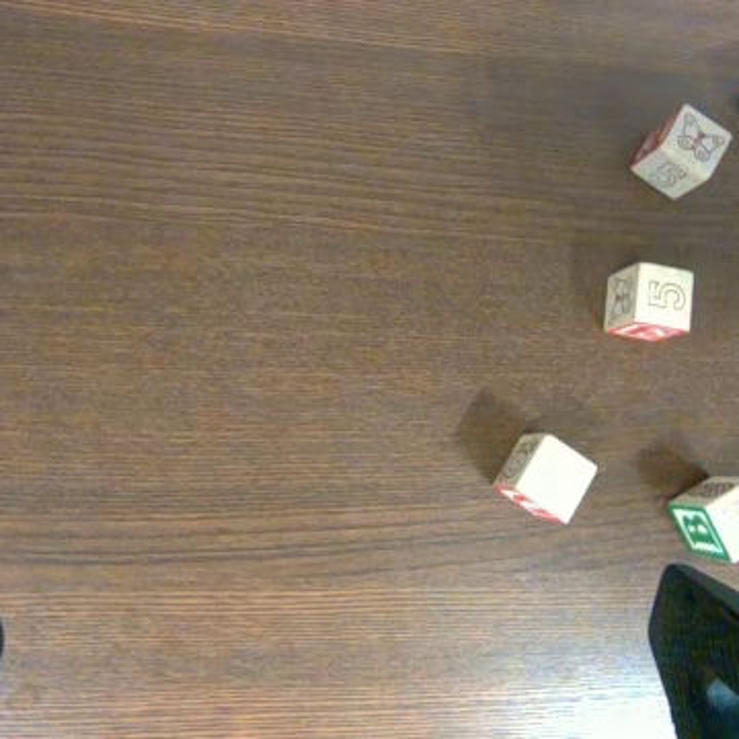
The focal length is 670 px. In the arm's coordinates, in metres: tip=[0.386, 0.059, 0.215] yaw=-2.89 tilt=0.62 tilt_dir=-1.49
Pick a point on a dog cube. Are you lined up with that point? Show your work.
Dog cube: pixel (723, 514)
Spot straight below the gripper: (271, 514)
Error right in the image ≈ 0.214 m
Error up in the image ≈ 0.001 m
Image right, in the arm's axes = (cos(yaw), sin(yaw)) = (cos(-2.89), sin(-2.89)) = (-0.969, -0.249)
Image up, in the arm's axes = (-sin(yaw), cos(yaw)) = (0.249, -0.969)
Move = error right × image right + error up × image up = 0.214 × (-0.969, -0.249) + 0.001 × (0.249, -0.969) = (-0.207, -0.054) m
New position = tip + move = (0.386, 0.059) + (-0.207, -0.054) = (0.179, 0.005) m
Distance to move = √((-0.207)² + (-0.054)²) = 0.214 m
Lined up (within 0.02 m)? 0.214 ≥ 0.02, so no
